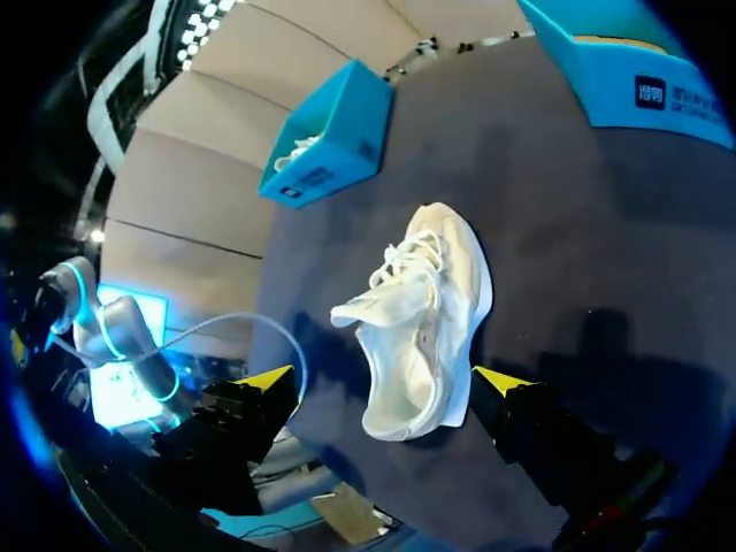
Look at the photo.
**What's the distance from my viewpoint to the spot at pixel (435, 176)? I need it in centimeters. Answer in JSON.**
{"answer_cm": 36.0}

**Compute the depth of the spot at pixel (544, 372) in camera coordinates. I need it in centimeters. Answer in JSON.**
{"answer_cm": 20.9}

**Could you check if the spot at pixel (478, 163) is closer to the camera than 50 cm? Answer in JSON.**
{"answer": true}

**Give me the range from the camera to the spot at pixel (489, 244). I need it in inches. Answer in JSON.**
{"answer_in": 11.2}

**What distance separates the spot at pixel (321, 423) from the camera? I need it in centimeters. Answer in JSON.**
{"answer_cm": 44.6}

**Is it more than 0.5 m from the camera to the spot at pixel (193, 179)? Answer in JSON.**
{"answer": true}

